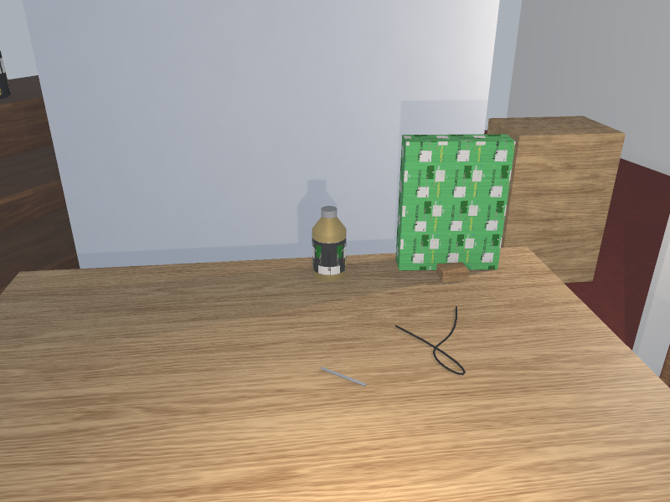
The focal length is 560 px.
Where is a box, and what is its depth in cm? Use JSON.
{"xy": [452, 200], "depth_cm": 105.7}
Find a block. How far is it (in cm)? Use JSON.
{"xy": [452, 272], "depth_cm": 106.9}
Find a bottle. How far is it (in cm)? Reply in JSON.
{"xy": [329, 247], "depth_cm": 104.5}
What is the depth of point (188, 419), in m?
0.736
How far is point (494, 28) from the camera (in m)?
1.356
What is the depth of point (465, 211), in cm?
106.8
